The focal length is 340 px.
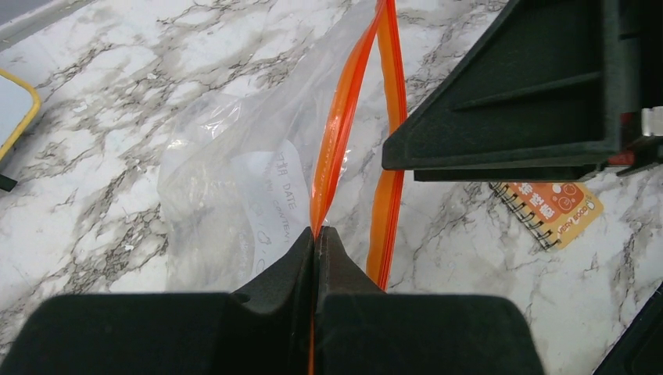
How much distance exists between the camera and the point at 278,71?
1.354ft

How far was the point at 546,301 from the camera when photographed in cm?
34.4

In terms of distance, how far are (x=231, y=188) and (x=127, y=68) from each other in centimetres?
20.6

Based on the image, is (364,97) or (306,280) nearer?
(306,280)

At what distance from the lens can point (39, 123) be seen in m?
0.38

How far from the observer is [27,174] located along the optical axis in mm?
361

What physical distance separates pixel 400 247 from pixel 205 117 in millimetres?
264

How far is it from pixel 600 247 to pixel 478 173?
28.9cm

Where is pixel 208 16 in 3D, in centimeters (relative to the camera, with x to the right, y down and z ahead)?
(-16.3, -22.6, 43.4)

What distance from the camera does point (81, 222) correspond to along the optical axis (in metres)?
0.35

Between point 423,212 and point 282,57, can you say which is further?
point 282,57

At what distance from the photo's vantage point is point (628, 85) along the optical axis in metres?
0.10

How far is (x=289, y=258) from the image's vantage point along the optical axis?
10.3 centimetres

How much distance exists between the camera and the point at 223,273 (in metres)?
0.34

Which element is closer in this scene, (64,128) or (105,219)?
(105,219)

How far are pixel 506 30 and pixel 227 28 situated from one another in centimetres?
39.5

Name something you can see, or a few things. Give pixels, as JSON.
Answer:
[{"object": "clear zip-top bag", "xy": [234, 179]}]

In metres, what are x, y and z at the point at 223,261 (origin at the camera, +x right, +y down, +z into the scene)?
(-0.113, 0.071, 0.343)
